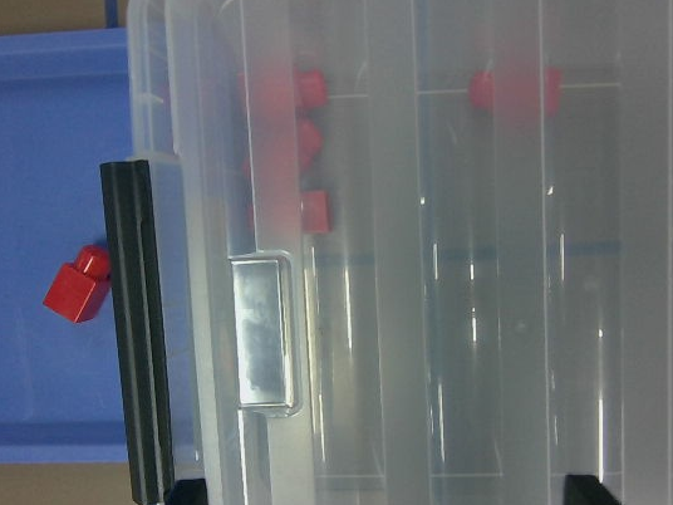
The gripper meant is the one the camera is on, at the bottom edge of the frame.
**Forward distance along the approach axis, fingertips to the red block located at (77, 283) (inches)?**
~11.5 in.

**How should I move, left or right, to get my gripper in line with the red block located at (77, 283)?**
Left.

